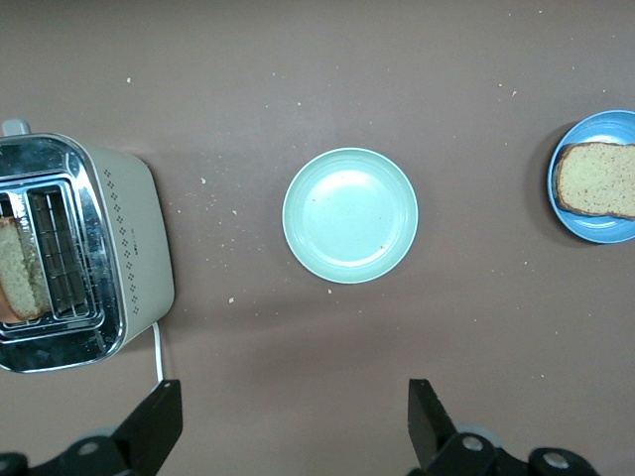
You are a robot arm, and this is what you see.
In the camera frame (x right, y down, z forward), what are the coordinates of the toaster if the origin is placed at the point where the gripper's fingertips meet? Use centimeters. (-23.5, -10.3, 22.7)
